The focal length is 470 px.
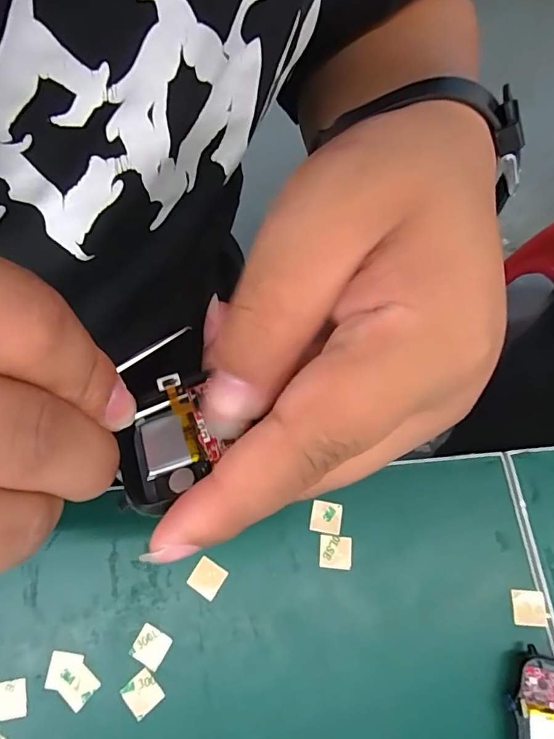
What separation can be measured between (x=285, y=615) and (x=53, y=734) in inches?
4.55

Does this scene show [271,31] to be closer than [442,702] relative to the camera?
Yes

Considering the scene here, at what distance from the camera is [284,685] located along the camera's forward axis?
0.705 feet

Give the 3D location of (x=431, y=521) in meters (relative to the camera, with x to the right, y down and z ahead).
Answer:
(0.077, 0.077, 0.244)

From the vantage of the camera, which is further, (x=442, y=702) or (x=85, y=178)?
(x=442, y=702)

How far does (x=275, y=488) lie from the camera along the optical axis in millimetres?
106

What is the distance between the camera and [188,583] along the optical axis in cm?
23.0

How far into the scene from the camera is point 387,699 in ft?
0.71

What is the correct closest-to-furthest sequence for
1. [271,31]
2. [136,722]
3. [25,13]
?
[25,13] < [271,31] < [136,722]

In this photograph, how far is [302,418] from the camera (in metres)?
0.10

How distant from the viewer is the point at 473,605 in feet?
0.76

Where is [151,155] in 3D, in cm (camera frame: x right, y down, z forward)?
(-4.9, -8.3, 18.4)

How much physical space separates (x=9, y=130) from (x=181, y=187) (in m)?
0.07

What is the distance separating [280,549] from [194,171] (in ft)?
0.60

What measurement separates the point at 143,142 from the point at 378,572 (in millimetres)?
219

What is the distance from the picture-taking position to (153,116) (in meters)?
0.17

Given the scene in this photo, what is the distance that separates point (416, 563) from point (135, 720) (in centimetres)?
14.9

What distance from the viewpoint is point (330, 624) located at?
22.5 cm

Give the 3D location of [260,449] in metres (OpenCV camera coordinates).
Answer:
(-0.004, 0.018, 0.106)

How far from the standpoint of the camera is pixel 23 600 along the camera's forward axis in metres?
0.23

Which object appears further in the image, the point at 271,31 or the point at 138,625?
the point at 138,625

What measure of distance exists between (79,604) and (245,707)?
91mm

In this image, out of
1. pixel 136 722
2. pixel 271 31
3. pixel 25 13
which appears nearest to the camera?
pixel 25 13
